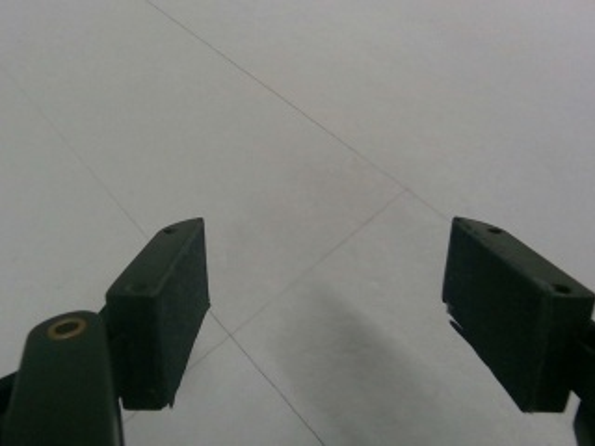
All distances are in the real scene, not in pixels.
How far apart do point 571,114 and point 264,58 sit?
161mm

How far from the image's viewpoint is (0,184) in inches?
6.44

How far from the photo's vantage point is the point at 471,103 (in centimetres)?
20.7

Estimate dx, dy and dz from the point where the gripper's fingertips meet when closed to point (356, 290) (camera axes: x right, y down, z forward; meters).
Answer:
(0.014, 0.018, 0.033)

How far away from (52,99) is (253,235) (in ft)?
0.416

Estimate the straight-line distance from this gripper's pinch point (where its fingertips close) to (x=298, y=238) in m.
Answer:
0.045

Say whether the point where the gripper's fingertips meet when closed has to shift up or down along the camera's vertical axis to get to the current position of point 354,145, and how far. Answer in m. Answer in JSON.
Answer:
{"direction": "up", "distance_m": 0.042}

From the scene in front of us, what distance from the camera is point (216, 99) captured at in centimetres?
19.9

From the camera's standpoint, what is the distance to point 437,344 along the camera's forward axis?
0.136 meters

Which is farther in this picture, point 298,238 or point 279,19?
point 279,19

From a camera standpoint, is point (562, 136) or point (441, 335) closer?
point (441, 335)

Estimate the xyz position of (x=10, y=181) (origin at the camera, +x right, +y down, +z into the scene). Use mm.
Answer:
(-120, -18, 165)

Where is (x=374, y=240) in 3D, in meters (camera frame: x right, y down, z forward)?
(0.030, 0.007, 0.157)

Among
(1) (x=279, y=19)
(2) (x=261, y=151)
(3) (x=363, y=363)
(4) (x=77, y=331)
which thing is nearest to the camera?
(4) (x=77, y=331)

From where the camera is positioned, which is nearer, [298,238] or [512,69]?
[298,238]

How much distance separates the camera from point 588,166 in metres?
0.185

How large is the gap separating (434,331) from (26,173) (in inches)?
6.83

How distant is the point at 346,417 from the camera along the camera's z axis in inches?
4.80

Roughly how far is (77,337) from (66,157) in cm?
13.9

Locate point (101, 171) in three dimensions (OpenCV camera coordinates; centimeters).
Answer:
(-8.4, -2.2, 17.0)

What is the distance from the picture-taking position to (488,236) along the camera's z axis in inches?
3.46

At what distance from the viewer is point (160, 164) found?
0.174m

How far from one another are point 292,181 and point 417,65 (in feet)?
0.358

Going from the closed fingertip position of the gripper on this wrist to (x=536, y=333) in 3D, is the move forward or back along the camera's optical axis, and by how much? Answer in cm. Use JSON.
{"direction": "back", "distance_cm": 4.3}

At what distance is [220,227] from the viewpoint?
15.8 cm

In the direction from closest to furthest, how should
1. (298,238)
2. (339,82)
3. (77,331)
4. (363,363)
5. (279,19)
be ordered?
1. (77,331)
2. (363,363)
3. (298,238)
4. (339,82)
5. (279,19)

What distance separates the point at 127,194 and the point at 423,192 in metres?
0.123
